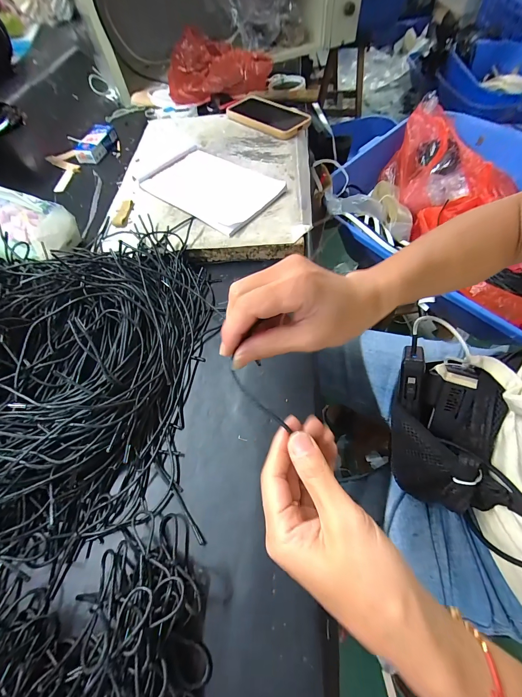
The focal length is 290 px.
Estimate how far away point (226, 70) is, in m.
0.658
